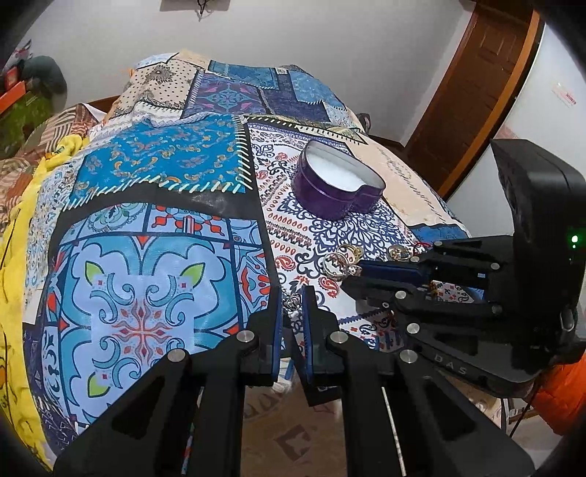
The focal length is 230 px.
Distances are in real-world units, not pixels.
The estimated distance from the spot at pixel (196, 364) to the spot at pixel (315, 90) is 0.835 m.
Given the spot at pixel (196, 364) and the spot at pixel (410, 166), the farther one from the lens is the spot at pixel (410, 166).
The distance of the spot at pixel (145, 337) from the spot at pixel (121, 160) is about 0.189 m.
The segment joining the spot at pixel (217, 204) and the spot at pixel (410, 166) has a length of 2.284 m.
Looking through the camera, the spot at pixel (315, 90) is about 0.675 m away.
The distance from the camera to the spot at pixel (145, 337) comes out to 0.106 m.
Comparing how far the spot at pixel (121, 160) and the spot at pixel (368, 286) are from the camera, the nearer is the spot at pixel (368, 286).
